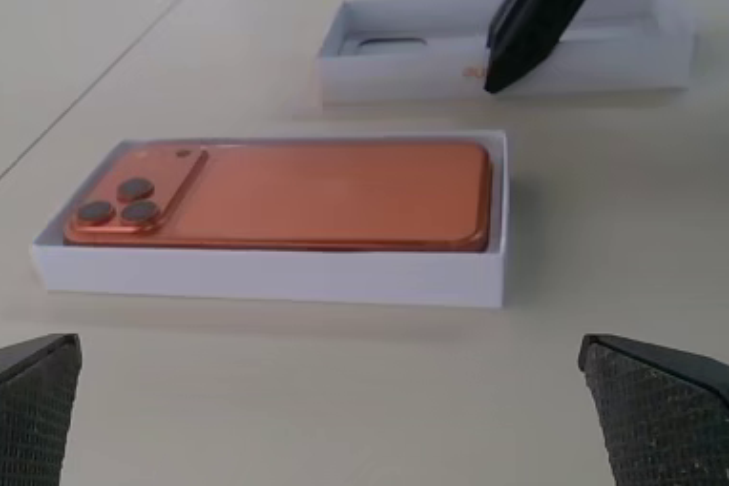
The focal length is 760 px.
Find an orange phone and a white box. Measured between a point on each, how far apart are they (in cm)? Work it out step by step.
Orange phone: at (327, 195), depth ≈ 28.2 cm
White box: at (395, 279), depth ≈ 25.0 cm
Gap in the image plane ≈ 3.8 cm
Depth gap = 28.2 - 25.0 = 3.2 cm
Distance = √(gap in the image plane² + depth gap²) = √(3.8² + 3.2²) = 5.0 cm
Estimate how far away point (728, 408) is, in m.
0.072
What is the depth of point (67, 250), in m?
0.284
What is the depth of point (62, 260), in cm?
28.8
